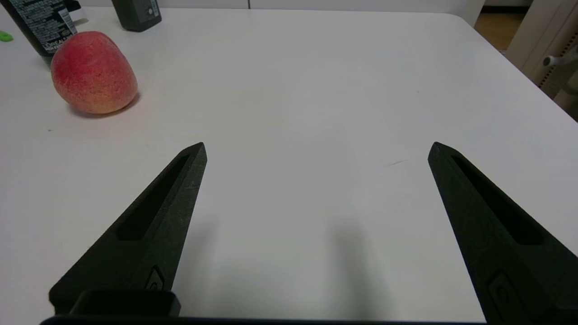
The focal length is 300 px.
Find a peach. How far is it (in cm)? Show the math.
Pixel: (93, 75)
Edges: (62, 97), (122, 54)
Size in the image = sqrt((122 - 62)**2 + (97 - 54)**2) = 74 px
True size ~ 7.4 cm
Distance = focal length * true size / size in the image = 300 * 7.4 / 74 = 30.0 cm
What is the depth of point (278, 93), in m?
0.361
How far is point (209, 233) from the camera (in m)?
0.219
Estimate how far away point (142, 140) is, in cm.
29.6
